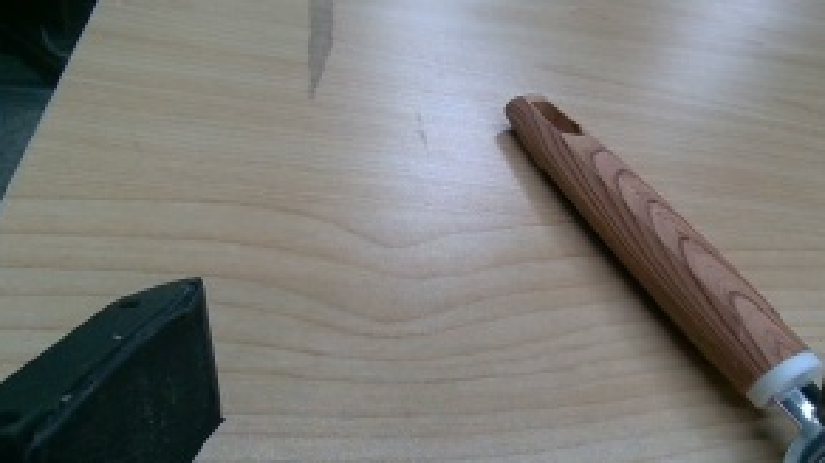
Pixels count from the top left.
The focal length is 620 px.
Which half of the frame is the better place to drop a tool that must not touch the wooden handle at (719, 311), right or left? left
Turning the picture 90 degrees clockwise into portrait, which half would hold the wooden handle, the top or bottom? bottom
